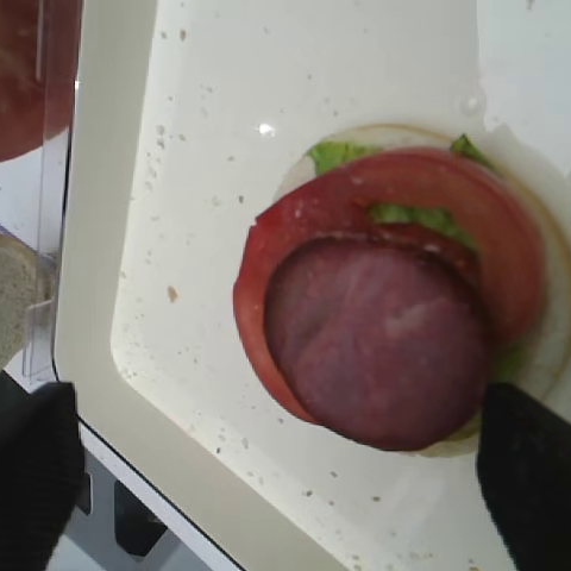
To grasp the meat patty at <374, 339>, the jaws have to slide right.
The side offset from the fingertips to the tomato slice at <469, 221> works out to 0.043 metres right.
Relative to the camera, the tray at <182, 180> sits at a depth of 0.217 metres.
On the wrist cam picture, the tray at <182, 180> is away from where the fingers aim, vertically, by 0.025 metres up.
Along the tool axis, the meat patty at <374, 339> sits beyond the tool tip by 0.026 metres.
